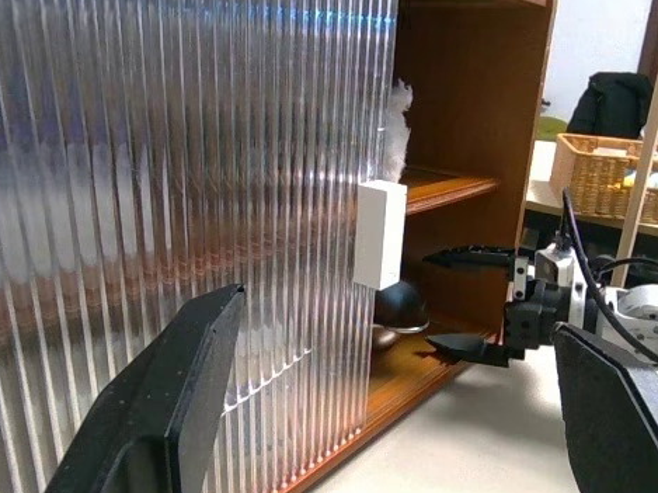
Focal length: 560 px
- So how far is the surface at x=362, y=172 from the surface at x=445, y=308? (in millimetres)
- roughly 272 millimetres
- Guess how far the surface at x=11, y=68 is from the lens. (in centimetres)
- roughly 16.5 centimetres
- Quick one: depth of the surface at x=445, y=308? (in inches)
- roughly 20.9 inches
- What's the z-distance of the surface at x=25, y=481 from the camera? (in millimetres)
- roughly 193 millimetres
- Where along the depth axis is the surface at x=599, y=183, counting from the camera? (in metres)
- roughly 0.978 metres
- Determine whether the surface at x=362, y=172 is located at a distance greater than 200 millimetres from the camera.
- yes
